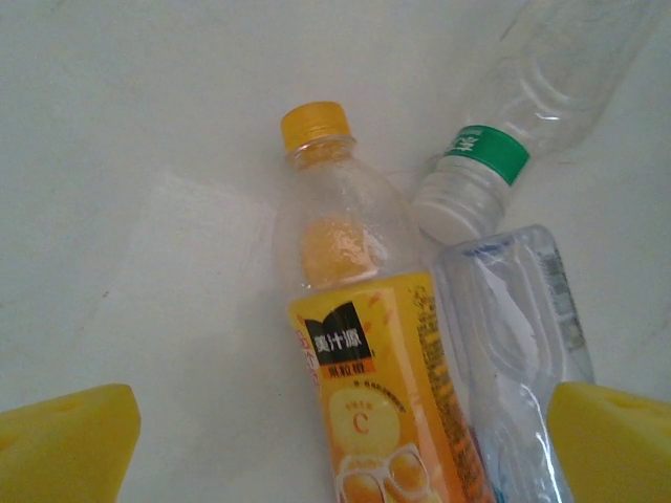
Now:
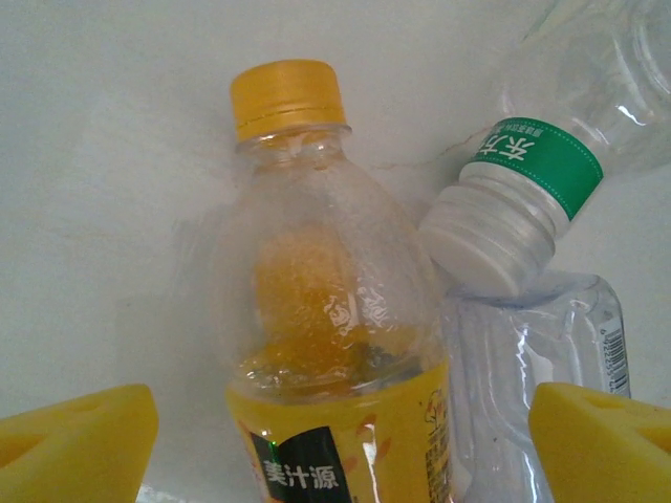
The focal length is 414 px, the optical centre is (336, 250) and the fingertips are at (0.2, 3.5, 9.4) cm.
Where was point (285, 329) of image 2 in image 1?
[322, 254]
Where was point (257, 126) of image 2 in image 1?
[298, 141]
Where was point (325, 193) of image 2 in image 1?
[342, 175]
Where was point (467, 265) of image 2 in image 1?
[444, 223]
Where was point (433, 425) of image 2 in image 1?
[421, 310]
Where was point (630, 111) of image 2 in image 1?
[542, 115]
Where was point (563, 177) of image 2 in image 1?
[501, 159]
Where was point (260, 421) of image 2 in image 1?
[310, 309]
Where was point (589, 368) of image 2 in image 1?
[534, 279]
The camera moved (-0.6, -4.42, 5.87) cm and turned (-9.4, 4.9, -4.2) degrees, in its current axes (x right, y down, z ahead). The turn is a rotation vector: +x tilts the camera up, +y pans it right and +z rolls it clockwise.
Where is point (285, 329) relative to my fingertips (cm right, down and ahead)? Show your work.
In image 1: (322, 254)
Lens distortion: small
Corrected for the turn = (322, 254) rotated by (9.4, -4.9, 4.2) degrees = (288, 183)
Disparity in y = 183 - 329 = -146 px
Pixels from centre = 183 - 250 = -67 px
Depth = (focal length * move down - pixels from centre * move ahead) / disparity = (414 * (-4.42) - (-67) * 5.87) / (-146) = (-1829.88 - (-393.29)) / (-146) = -1436.59 / (-146) = 9.8 cm
Right of the camera = (x - centre x) * depth / focal length = (285 - 336) * 9.8 / 414 = -1.2 cm
Down from the camera = (y - centre y) * depth / focal length = (329 - 250) * 9.8 / 414 = 1.9 cm
Offset = (right, down, depth) - fingertips = (-1.2, 1.9, 9.8) - (0.2, 3.5, 9.4) = (-1.4, -1.6, 0.4) cm
Between the fingers? maybe
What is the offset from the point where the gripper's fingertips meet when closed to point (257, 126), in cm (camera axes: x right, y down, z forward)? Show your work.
In image 1: (298, 141)
Lens distortion: small
Corrected for the turn = (298, 141) rotated by (9.4, -4.9, 4.2) degrees = (270, 59)
Disparity in y = 59 - 126 = -67 px
Pixels from centre = 59 - 250 = -191 px
Depth = (focal length * move down - pixels from centre * move ahead) / disparity = (414 * (-4.42) - (-191) * 5.87) / (-67) = (-1829.88 - (-1121.17)) / (-67) = -708.71 / (-67) = 10.6 cm
Right of the camera = (x - centre x) * depth / focal length = (257 - 336) * 10.6 / 414 = -2.0 cm
Down from the camera = (y - centre y) * depth / focal length = (126 - 250) * 10.6 / 414 = -3.2 cm
Offset = (right, down, depth) - fingertips = (-2.0, -3.2, 10.6) - (0.2, 3.5, 9.4) = (-2.2, -6.7, 1.2) cm
Between the fingers? no
